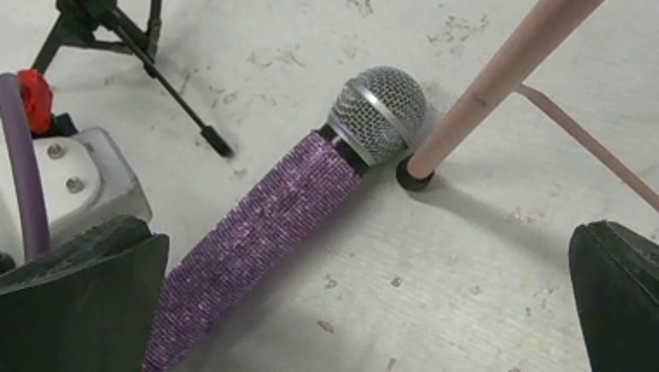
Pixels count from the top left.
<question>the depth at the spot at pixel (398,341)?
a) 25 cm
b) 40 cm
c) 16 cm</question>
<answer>b)</answer>
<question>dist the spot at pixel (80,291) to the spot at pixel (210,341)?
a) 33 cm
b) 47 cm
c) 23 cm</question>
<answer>a)</answer>
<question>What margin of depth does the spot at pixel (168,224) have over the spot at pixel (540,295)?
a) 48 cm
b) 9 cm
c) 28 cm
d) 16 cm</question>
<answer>b)</answer>
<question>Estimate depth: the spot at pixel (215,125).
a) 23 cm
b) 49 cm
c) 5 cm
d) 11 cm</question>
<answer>b)</answer>
